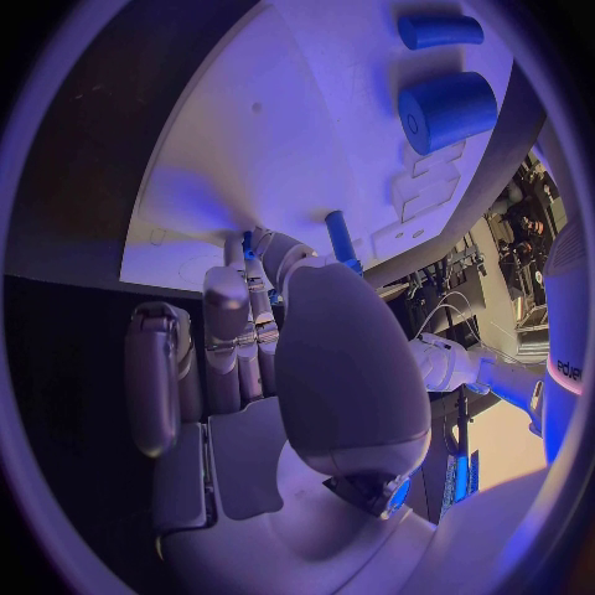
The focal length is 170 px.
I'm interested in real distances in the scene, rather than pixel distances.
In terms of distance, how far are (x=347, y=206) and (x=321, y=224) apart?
0.03 m

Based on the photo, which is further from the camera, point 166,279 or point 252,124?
point 166,279

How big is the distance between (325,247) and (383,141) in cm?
12.1

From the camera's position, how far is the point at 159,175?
0.07 metres

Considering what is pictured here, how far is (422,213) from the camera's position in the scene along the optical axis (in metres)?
0.17

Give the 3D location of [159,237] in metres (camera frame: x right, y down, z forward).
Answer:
(-0.103, -0.037, 0.102)

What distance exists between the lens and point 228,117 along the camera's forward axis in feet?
0.19

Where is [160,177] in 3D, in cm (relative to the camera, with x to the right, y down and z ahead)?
(-7.3, -5.3, 6.6)

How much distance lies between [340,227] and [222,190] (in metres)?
0.09

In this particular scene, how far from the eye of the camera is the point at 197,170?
73mm

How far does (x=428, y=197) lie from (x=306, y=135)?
13.4cm

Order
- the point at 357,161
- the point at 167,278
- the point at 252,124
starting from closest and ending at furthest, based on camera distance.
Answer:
1. the point at 252,124
2. the point at 357,161
3. the point at 167,278

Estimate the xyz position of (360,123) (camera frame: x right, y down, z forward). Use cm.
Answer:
(4.0, -8.3, 7.4)

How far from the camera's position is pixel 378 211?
160mm

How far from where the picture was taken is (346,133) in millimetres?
80

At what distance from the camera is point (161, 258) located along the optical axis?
0.402ft

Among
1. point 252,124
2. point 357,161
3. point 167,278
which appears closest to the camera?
point 252,124

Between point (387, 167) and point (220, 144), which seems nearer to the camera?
point (220, 144)

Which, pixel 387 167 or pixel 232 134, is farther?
pixel 387 167

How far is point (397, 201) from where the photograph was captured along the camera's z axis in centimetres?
13.7

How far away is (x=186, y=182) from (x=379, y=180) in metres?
0.15

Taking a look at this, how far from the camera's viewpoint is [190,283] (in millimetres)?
180
